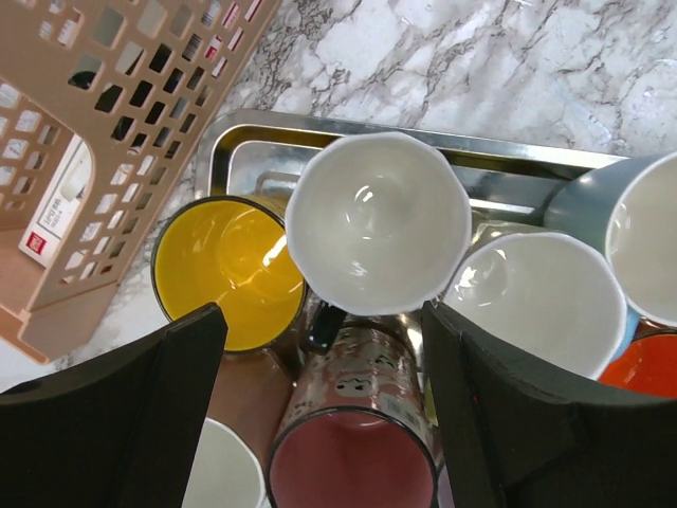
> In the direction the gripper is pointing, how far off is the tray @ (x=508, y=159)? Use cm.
Around 15 centimeters
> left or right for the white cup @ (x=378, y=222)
Right
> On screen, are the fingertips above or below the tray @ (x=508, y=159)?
Below
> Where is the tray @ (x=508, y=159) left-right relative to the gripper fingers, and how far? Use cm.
Right: 12 centimeters
